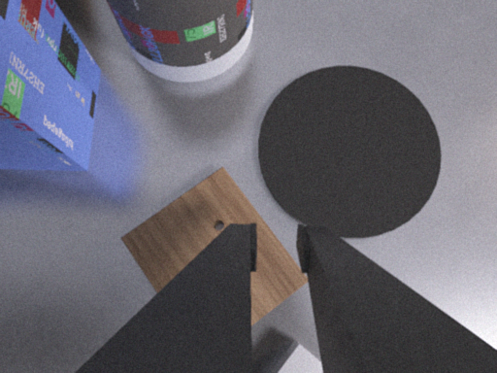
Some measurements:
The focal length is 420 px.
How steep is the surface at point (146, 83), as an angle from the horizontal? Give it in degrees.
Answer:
0
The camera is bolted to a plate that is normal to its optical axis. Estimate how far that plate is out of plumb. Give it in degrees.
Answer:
75
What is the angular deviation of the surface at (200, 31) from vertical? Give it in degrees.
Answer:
0
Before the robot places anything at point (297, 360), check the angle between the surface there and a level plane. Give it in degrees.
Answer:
0
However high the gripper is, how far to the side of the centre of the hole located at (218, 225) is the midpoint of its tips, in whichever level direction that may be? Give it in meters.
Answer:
0.025
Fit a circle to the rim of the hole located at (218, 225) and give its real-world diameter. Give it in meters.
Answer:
0.005
